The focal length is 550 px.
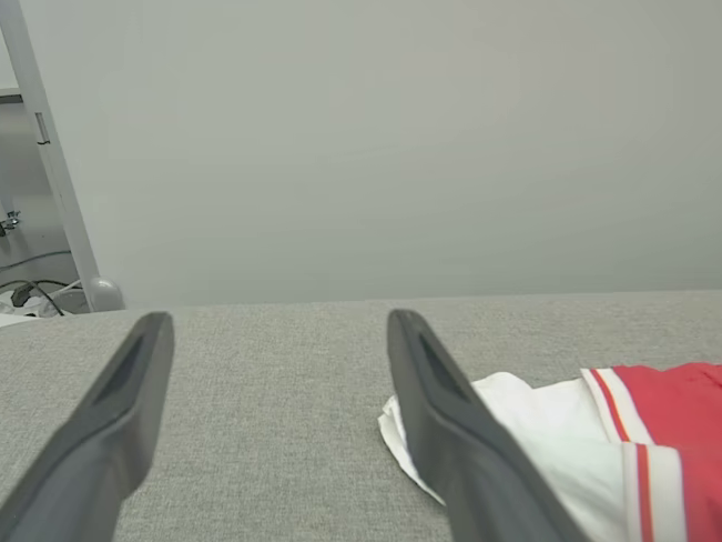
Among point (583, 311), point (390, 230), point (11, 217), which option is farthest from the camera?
point (11, 217)

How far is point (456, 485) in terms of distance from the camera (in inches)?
3.07

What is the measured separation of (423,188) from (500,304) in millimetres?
218

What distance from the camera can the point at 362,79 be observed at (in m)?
0.53

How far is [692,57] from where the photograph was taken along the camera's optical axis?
0.53 meters

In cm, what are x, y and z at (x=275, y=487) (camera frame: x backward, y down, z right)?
(-24.5, 10.1, -3.9)

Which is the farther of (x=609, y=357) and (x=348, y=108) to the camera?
(x=348, y=108)

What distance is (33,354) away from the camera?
0.34 m

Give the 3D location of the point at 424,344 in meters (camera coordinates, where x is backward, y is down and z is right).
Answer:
(-0.098, 0.013, 0.011)

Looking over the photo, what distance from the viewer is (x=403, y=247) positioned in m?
0.62

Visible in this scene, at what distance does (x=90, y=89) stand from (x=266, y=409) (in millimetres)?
416

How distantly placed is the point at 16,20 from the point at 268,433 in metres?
0.49

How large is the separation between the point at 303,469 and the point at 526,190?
16.63 inches

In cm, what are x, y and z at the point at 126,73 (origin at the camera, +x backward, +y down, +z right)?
(-51.4, -19.8, -23.2)

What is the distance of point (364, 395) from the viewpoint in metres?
0.30

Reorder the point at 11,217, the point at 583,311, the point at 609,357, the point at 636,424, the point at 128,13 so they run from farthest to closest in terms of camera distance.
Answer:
the point at 11,217
the point at 128,13
the point at 583,311
the point at 609,357
the point at 636,424

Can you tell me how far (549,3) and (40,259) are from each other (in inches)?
46.50

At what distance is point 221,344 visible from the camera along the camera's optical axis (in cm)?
34.7

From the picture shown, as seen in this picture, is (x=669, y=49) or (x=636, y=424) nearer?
(x=636, y=424)

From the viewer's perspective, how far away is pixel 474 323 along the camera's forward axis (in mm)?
373

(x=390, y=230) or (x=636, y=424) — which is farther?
(x=390, y=230)

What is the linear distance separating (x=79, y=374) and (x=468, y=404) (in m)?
0.31

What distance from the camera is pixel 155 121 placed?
1.771ft
